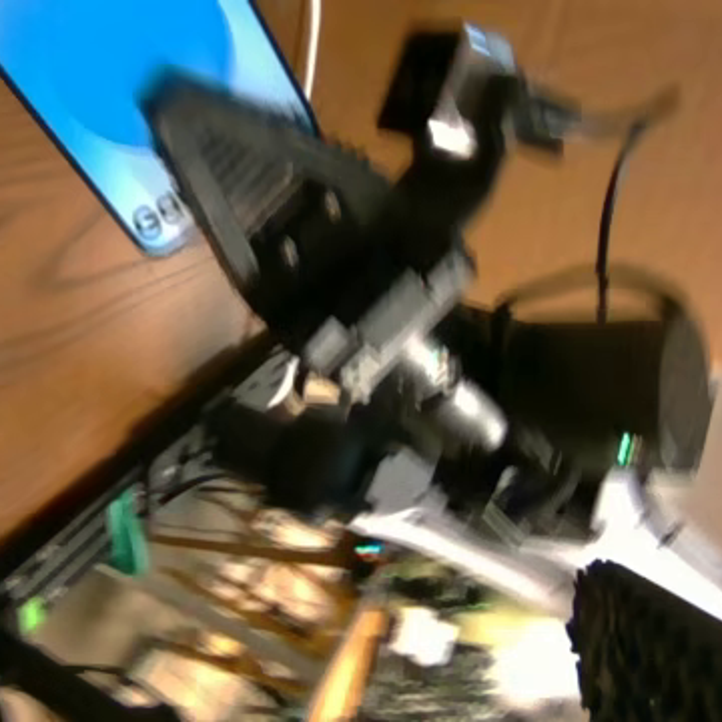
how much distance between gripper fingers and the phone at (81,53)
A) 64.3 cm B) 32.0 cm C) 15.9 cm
C
